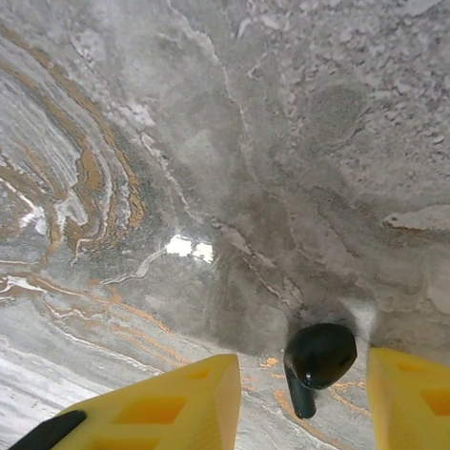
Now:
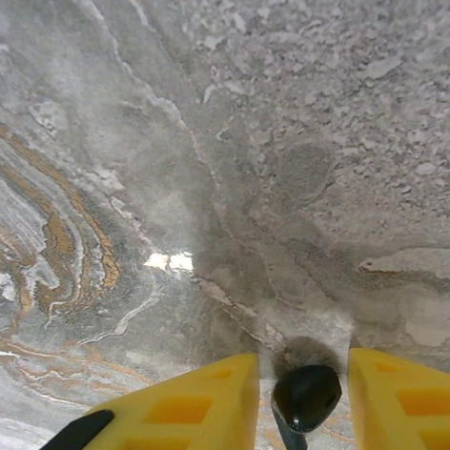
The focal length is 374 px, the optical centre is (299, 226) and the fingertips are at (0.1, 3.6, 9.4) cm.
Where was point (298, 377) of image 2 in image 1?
[312, 335]
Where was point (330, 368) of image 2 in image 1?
[346, 329]
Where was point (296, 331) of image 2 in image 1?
[314, 287]
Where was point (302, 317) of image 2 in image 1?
[321, 272]
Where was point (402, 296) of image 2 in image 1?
[426, 256]
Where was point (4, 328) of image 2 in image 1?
[34, 262]
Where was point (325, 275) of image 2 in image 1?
[348, 228]
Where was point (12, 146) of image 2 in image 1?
[53, 76]
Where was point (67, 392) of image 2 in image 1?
[87, 332]
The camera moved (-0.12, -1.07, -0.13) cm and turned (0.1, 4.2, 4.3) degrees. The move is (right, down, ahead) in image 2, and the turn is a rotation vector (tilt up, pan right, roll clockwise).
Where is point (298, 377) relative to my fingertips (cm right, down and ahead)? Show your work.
Same point in image 1: (312, 335)
Lens distortion: small
With the camera's turn undone = (312, 335) rotated by (-0.1, -4.2, -4.3) degrees = (293, 335)
Shift in y = 335 - 377 = -42 px
Pixels from centre = 335 - 226 = 109 px
Depth = (focal length * move down - pixels from centre * move ahead) / shift = (374 * (-1.07) - 109 * (-0.13)) / (-42) = (-400.18 - (-14.17)) / (-42) = -386.01 / (-42) = 9.2 cm
Right of the camera = (x - centre x) * depth / focal length = (298 - 299) * 9.2 / 374 = 0.0 cm
Down from the camera = (y - centre y) * depth / focal length = (377 - 226) * 9.2 / 374 = 3.7 cm
From the fingertips = (right, down, depth) - fingertips = (0.0, 3.7, 9.2) - (0.1, 3.6, 9.4) = (-0.1, 0.1, -0.2) cm
Would the fingertips close on that exact spot? yes
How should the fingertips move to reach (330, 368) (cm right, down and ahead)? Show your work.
Same point in image 1: (346, 329)
Lens distortion: small
With the camera's turn undone = (346, 329) rotated by (-0.1, -4.2, -4.3) degrees = (326, 326)
Shift in y = 326 - 368 = -42 px
Pixels from centre = 326 - 226 = 100 px
Depth = (focal length * move down - pixels from centre * move ahead) / shift = (374 * (-1.07) - 100 * (-0.13)) / (-42) = (-400.18 - (-13)) / (-42) = -387.18 / (-42) = 9.2 cm
Right of the camera = (x - centre x) * depth / focal length = (330 - 299) * 9.2 / 374 = 0.8 cm
Down from the camera = (y - centre y) * depth / focal length = (368 - 226) * 9.2 / 374 = 3.5 cm
From the fingertips = (right, down, depth) - fingertips = (0.8, 3.5, 9.2) - (0.1, 3.6, 9.4) = (0.7, -0.1, -0.2) cm
Would the fingertips close on that exact spot? yes
